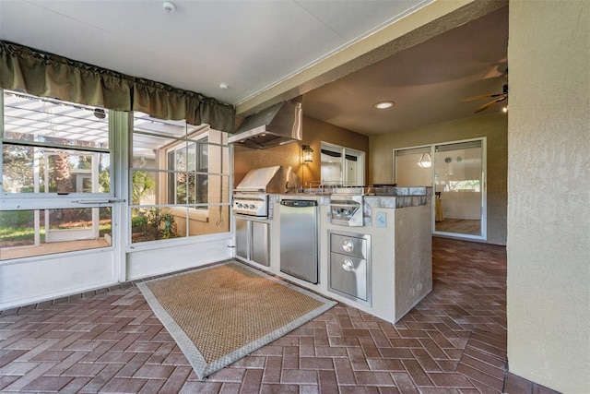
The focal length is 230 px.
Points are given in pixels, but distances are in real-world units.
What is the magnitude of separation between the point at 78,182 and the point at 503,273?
5.19m

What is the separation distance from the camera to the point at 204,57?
228 cm

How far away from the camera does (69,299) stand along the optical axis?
90.1 inches

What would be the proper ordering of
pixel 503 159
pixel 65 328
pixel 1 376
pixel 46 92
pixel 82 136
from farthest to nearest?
pixel 503 159 → pixel 82 136 → pixel 46 92 → pixel 65 328 → pixel 1 376

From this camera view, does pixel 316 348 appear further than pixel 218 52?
No

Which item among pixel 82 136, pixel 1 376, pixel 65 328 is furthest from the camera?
pixel 82 136

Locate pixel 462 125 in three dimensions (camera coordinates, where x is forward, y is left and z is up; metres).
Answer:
(4.71, -3.46, 1.49)

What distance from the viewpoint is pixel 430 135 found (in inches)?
202

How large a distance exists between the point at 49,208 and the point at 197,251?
1.62 m

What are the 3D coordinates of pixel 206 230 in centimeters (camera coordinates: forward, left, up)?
(350, 135, -51)

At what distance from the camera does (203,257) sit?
3363mm

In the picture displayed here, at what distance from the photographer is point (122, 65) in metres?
2.40

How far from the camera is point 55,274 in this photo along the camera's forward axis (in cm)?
235

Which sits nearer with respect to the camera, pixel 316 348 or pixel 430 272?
pixel 316 348

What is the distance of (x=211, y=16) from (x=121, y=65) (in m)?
1.38

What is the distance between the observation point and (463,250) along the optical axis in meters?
4.06

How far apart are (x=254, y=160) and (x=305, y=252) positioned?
198cm

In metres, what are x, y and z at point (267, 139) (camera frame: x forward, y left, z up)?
(3.41, 0.41, 0.85)

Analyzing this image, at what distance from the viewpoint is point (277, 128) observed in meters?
2.93

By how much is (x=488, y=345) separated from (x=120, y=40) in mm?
3752

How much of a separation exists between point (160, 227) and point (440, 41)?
380 cm

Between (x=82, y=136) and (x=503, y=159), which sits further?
(x=503, y=159)

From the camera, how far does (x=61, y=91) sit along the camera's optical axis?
2.20 meters
